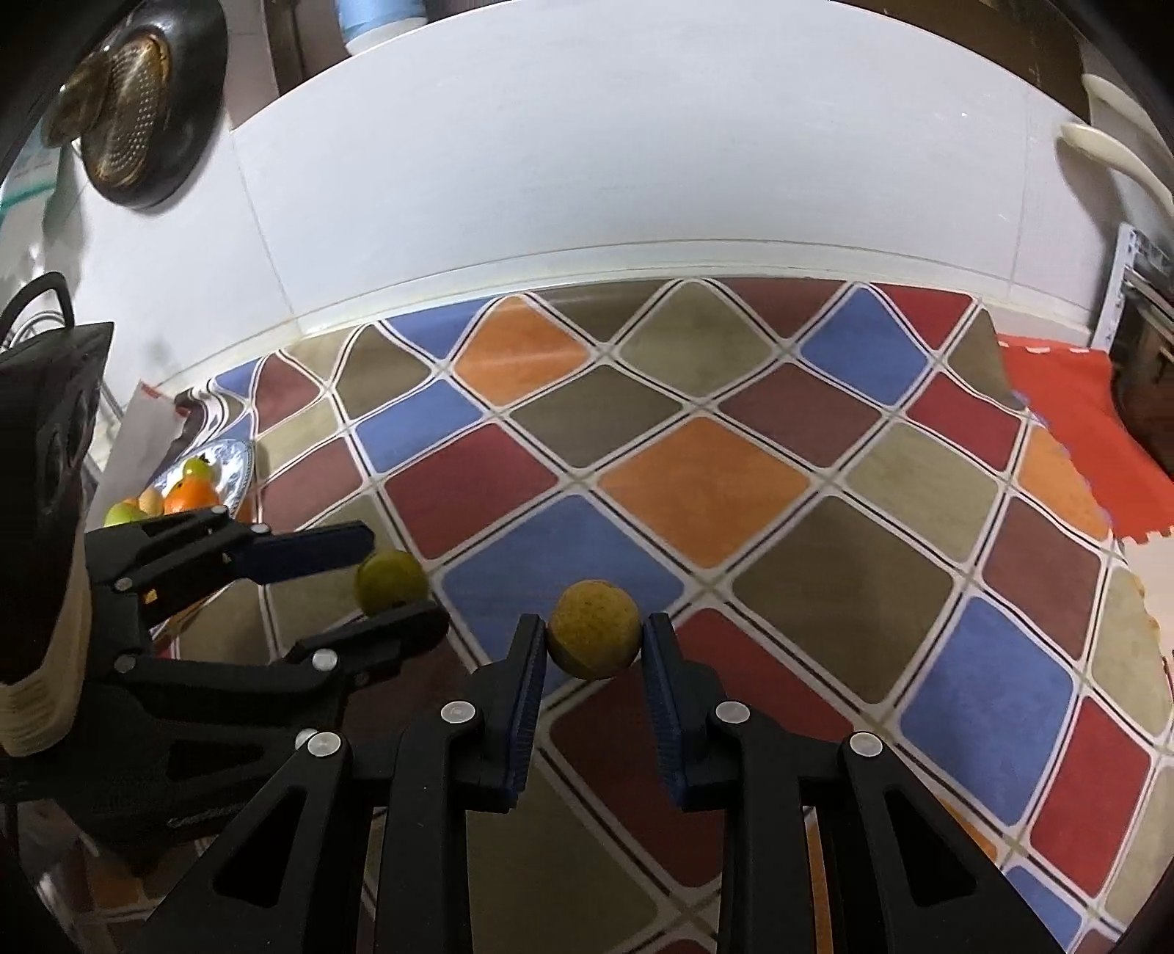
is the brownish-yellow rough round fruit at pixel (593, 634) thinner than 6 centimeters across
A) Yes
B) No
A)
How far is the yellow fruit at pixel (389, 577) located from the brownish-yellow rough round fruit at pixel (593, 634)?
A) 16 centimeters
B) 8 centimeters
B)
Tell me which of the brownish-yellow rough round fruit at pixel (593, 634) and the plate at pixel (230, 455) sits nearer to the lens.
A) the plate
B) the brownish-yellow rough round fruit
B)
